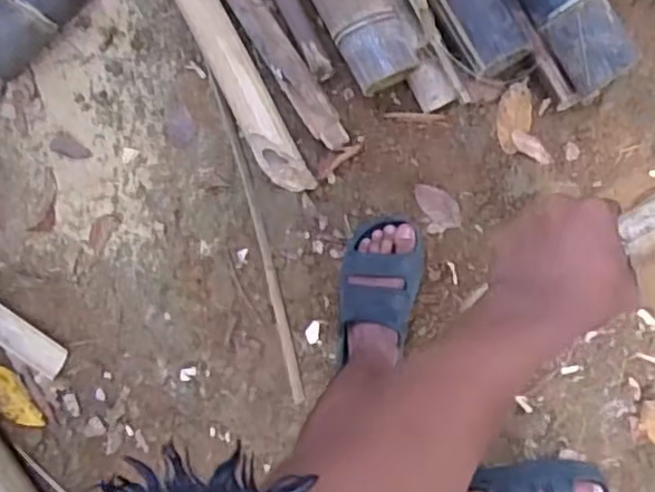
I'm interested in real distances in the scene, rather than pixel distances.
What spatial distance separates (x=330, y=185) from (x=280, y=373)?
312 mm

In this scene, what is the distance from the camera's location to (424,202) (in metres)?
1.097

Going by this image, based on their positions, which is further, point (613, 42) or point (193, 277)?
point (193, 277)

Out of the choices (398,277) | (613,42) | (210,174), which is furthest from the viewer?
(210,174)

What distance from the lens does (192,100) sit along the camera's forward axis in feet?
3.855

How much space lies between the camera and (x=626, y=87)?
105.2 cm

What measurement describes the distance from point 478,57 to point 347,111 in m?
0.220

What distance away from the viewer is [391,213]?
1.099 m

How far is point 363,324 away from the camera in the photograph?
1.047 meters

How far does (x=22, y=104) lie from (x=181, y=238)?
358 mm

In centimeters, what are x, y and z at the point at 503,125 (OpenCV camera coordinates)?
(26.0, -17.9, 107.1)

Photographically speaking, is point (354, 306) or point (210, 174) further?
point (210, 174)

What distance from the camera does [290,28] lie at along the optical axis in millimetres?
1099

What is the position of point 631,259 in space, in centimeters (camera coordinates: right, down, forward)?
(19.8, 0.8, 47.8)

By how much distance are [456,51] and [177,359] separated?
0.664 metres

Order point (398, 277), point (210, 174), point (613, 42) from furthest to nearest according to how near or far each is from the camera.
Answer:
point (210, 174), point (398, 277), point (613, 42)

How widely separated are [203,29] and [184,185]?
0.829 feet

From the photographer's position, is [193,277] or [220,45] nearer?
[220,45]

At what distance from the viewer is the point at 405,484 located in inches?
13.17

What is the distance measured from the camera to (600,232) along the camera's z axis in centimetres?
45.8

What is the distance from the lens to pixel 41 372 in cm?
125.2

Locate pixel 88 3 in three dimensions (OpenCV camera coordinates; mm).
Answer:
(-394, -400, 1178)

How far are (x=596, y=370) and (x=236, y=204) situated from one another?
0.602 meters
